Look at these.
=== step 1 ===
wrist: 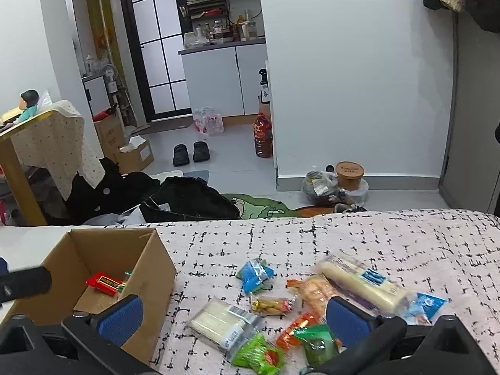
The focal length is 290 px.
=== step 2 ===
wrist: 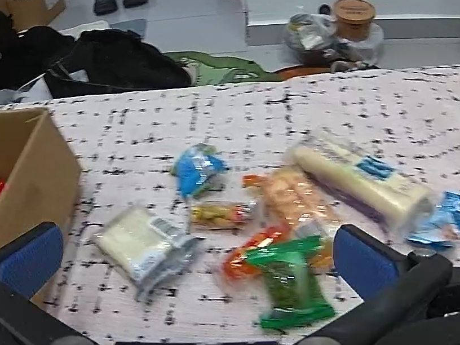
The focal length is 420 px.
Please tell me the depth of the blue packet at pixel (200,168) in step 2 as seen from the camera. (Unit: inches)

about 14.2 in

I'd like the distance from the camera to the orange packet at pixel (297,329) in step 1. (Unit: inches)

about 11.1 in

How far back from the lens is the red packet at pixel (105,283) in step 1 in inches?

about 15.1 in

